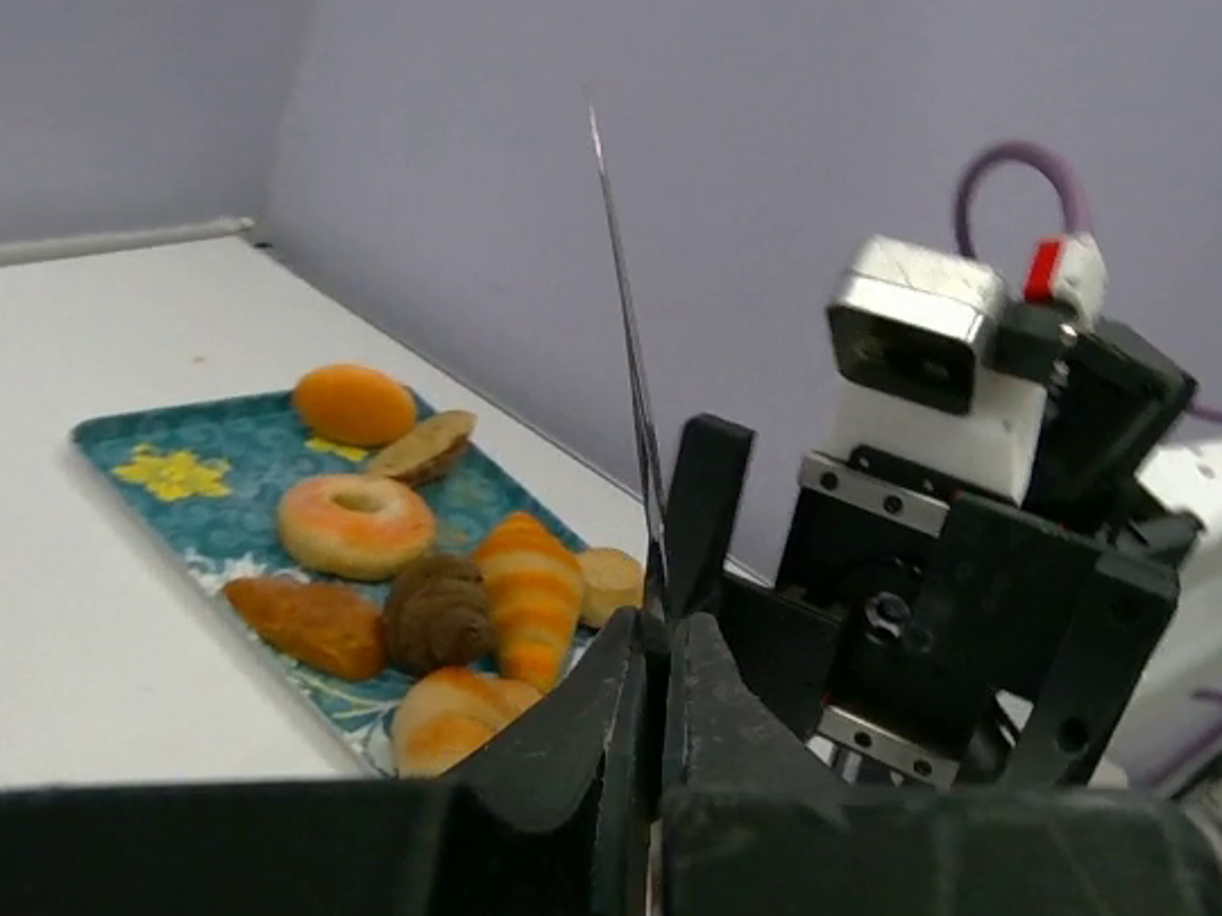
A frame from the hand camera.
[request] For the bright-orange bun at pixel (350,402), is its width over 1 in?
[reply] yes
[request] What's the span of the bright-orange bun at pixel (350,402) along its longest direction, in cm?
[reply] 8.2 cm
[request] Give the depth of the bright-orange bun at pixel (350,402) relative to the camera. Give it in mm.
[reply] 635 mm
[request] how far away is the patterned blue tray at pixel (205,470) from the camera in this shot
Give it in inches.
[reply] 22.2 in
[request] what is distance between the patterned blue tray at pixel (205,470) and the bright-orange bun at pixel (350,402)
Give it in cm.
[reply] 11.0 cm
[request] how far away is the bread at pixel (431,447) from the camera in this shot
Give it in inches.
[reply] 25.4 in
